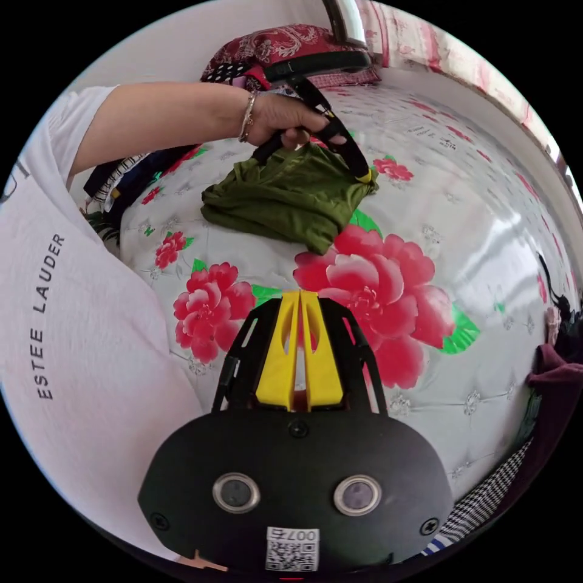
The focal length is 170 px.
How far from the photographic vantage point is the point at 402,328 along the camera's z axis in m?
0.22

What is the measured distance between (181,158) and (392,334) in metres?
1.04

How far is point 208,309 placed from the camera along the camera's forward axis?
11.28 inches

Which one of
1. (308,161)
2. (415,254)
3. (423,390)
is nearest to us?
(423,390)

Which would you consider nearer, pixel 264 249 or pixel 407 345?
pixel 407 345

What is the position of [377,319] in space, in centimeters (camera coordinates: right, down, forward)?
(12.7, 3.3, 22.8)

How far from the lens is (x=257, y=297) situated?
0.28m

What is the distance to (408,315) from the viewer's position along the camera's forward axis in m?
0.22

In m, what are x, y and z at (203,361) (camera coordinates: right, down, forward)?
(-0.146, 0.109, 0.256)

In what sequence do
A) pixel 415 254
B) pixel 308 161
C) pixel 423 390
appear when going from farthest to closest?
pixel 308 161
pixel 415 254
pixel 423 390

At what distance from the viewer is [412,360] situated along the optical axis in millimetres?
200

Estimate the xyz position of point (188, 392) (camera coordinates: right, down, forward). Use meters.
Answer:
(-0.177, 0.166, 0.240)

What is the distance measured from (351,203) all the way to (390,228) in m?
0.09

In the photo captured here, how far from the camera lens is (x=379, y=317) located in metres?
0.23

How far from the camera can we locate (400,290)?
0.23m

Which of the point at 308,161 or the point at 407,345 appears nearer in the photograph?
the point at 407,345

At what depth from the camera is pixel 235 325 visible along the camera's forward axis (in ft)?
0.88

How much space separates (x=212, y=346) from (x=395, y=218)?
1.336 ft

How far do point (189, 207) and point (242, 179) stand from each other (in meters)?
0.18

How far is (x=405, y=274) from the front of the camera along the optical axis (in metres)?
0.24

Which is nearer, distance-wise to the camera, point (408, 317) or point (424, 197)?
point (408, 317)

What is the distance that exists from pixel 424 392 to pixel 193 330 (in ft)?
1.28

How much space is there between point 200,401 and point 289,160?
54.0 cm
